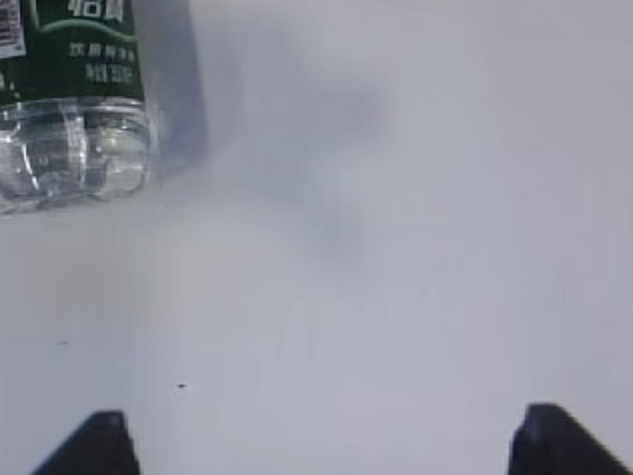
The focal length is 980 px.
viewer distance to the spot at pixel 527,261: 35.6 cm
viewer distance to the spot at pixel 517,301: 35.6 cm
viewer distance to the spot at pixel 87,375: 35.2 cm
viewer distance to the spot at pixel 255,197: 35.4 cm
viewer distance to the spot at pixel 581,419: 35.7 cm
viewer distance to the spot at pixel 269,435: 35.3 cm
